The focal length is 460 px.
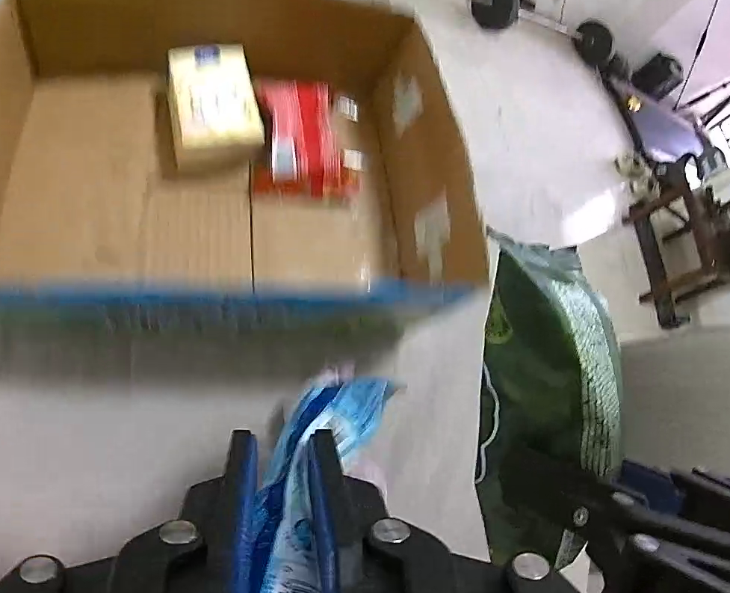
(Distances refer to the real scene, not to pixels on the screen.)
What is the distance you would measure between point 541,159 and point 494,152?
0.258m

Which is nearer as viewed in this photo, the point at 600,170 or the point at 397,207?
the point at 397,207

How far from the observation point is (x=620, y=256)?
171.9cm

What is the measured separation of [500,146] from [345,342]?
1464 mm

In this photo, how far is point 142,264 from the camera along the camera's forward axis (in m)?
0.297

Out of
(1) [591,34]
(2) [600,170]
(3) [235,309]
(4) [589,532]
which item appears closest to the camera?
(4) [589,532]

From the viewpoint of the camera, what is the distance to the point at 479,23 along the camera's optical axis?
6.075ft

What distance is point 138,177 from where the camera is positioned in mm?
313

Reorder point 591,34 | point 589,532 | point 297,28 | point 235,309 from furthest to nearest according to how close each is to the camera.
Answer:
point 591,34 → point 297,28 → point 235,309 → point 589,532

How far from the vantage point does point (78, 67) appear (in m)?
0.309

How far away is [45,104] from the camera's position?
0.296 m

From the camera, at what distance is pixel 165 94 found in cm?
34.1

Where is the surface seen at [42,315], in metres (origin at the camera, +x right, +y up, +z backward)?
(-0.185, -0.010, -0.219)

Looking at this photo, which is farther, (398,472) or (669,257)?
(669,257)

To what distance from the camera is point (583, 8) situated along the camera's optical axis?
2.007 metres

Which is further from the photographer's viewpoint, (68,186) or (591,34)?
(591,34)

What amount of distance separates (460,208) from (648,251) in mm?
1989

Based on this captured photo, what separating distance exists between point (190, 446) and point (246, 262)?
0.453 ft

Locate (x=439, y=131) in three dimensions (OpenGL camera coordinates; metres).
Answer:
(0.056, 0.115, -0.308)

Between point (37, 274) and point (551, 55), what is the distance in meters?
2.516

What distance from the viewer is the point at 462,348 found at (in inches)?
15.07

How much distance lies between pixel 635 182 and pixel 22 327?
93.38 inches

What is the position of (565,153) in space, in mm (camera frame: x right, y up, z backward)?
(866, 596, -1756)
